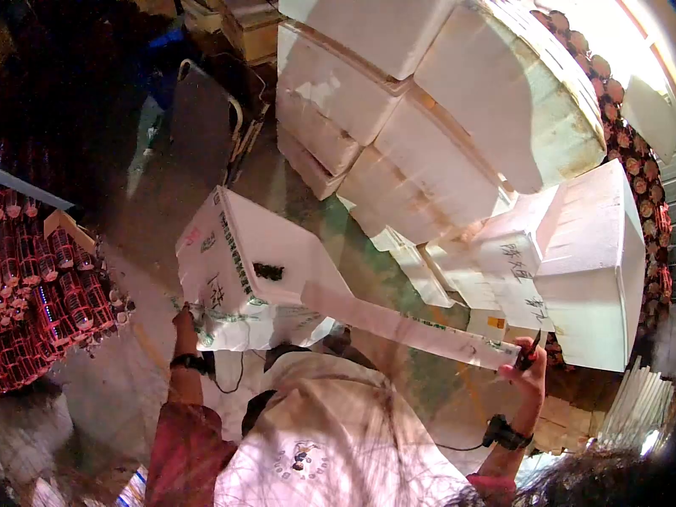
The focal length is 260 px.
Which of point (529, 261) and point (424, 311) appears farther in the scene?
point (424, 311)

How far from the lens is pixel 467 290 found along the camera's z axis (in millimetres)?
1166

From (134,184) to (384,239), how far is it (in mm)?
1516

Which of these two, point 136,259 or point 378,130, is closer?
point 378,130

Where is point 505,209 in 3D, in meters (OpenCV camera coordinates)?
(0.501, -0.126, 0.650)

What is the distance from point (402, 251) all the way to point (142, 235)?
1.452 meters

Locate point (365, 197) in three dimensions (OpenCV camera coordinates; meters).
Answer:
(0.132, -0.262, 1.201)

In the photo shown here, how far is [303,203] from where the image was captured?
1454 mm

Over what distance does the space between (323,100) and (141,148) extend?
1.267 meters

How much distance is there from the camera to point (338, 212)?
145.8cm

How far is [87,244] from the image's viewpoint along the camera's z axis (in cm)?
99.0

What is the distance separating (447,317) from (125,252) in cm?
203.3

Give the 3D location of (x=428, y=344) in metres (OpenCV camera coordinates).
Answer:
(0.148, 0.147, 0.388)

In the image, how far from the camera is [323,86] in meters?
0.693

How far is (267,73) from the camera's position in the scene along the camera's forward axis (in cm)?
97.5

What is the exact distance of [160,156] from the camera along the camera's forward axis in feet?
3.852

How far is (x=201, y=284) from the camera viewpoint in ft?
2.164

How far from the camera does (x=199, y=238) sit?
0.723 metres

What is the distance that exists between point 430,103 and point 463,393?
1.896 meters

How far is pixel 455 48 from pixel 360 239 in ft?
3.905

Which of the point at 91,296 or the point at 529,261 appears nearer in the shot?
the point at 529,261

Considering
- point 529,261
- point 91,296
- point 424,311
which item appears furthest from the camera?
point 424,311

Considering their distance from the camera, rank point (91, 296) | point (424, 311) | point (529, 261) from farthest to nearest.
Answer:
point (424, 311)
point (91, 296)
point (529, 261)
